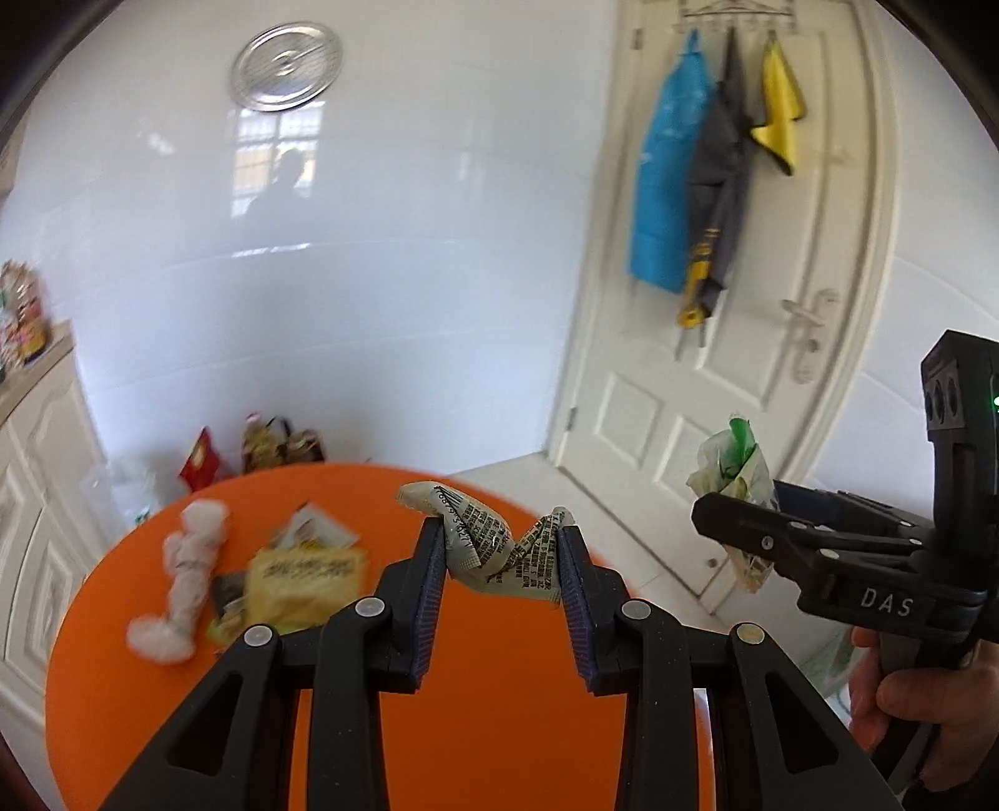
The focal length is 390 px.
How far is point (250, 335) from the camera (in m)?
0.865
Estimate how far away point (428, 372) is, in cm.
117.5
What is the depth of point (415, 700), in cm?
22.2
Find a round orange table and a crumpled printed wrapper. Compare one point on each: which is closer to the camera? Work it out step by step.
Round orange table: at (499, 717), depth: about 21.8 cm
Crumpled printed wrapper: at (492, 543), depth: about 11.5 cm
Depths: 11.5 < 21.8
Answer: crumpled printed wrapper
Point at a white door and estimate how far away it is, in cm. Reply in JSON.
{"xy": [749, 311], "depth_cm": 91.1}
